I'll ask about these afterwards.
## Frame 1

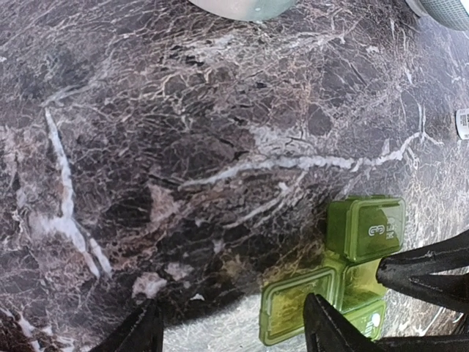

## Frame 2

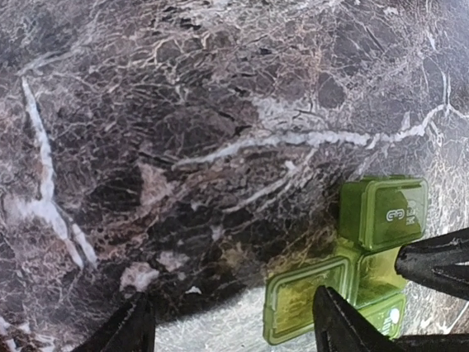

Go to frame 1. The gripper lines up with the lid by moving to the right.
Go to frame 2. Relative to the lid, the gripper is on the left.
